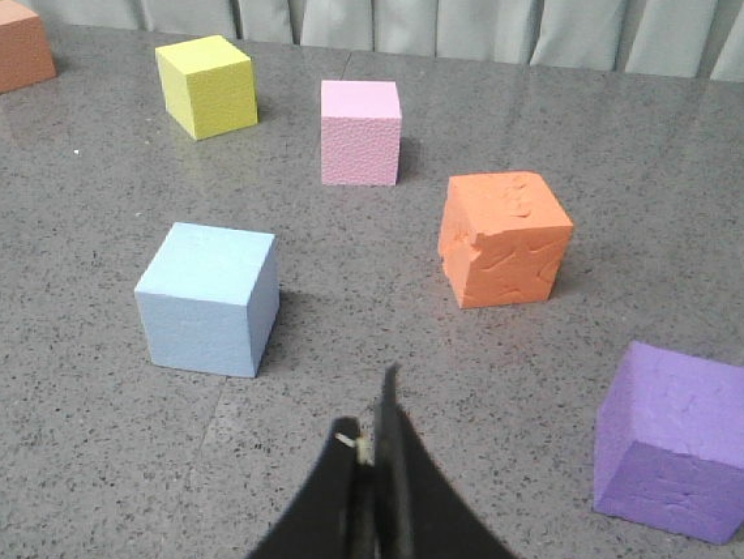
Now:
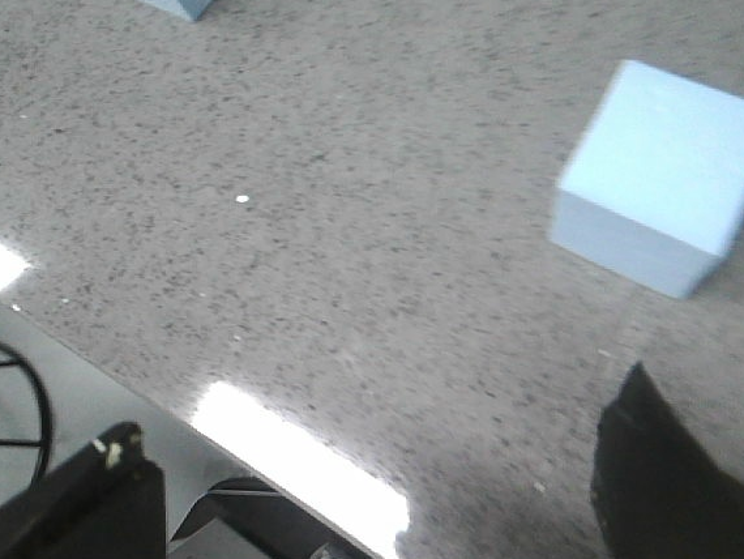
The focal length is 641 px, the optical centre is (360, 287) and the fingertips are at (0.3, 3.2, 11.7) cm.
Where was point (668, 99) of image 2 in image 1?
[203, 237]
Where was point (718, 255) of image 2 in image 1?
[249, 308]
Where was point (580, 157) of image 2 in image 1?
[148, 274]
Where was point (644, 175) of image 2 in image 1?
[193, 274]
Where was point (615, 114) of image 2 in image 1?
[171, 249]
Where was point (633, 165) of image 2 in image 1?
[185, 271]
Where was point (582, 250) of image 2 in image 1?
[177, 359]
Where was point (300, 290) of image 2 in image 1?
out of view
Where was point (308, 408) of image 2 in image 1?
out of view
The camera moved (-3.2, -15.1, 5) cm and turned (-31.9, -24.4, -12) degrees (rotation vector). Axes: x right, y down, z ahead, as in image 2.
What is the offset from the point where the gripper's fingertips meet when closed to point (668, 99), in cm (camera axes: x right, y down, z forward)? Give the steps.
Same point in image 1: (203, 237)
Lens distortion: small
With the camera's turn undone = (203, 237) rotated by (31.9, 24.4, 12) degrees = (545, -196)
Disparity in y = -196 - 99 = -295 px
Pixels from centre = -196 - 287 = -483 px
Depth = (focal length * move down - pixels from centre * move ahead) / disparity = (641 * (-15.1) - (-483) * 5) / (-295) = (-9679.1 - (-2415)) / (-295) = -7264.1 / (-295) = 24.6 cm
Right of the camera ≈ 11.7 cm
Down from the camera ≈ -7.1 cm
Offset = (right, down, depth) - fingertips = (11.7, -7.1, 24.6) - (0.3, 3.2, 11.7) = (11.4, -10.3, 12.9) cm
Is that point where the fingertips would close? no
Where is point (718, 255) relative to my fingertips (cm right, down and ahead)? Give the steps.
Same point in image 1: (249, 308)
Lens distortion: small
With the camera's turn undone = (249, 308) rotated by (31.9, 24.4, 12) degrees = (579, -88)
Disparity in y = -88 - 255 = -343 px
Pixels from centre = -88 - 287 = -375 px
Depth = (focal length * move down - pixels from centre * move ahead) / disparity = (641 * (-15.1) - (-375) * 5) / (-343) = (-9679.1 - (-1875)) / (-343) = -7804.1 / (-343) = 22.8 cm
Right of the camera ≈ 12.6 cm
Down from the camera ≈ -1.1 cm
Offset = (right, down, depth) - fingertips = (12.6, -1.1, 22.8) - (0.3, 3.2, 11.7) = (12.3, -4.3, 11.1) cm
Is that point where the fingertips would close? no
